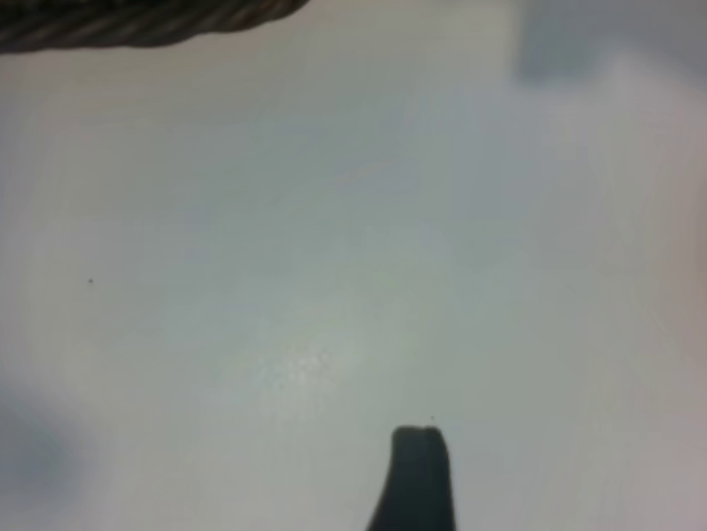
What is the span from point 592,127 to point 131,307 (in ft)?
0.422

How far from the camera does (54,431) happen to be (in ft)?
0.622

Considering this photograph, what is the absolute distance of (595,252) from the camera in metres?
0.174

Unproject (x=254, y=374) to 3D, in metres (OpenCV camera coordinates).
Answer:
(-0.027, 0.030, 0.184)

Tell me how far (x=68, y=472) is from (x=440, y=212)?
0.416 feet

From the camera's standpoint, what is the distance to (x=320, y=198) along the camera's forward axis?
177 millimetres

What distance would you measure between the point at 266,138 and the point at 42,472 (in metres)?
0.114

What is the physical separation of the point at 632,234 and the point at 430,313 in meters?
0.054

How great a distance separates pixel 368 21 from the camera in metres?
0.171

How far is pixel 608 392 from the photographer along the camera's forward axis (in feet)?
0.587

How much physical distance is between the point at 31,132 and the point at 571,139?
140 mm

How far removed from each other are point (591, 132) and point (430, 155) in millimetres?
40

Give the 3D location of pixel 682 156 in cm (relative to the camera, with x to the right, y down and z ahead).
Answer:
(8.1, -2.7, 17.0)

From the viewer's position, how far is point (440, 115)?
17.3 centimetres

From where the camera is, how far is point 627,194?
17.2 centimetres

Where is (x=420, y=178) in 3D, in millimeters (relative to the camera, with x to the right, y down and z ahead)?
(17, -22, 175)

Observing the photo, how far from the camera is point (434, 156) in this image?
174 millimetres

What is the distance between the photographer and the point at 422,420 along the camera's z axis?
0.183 meters
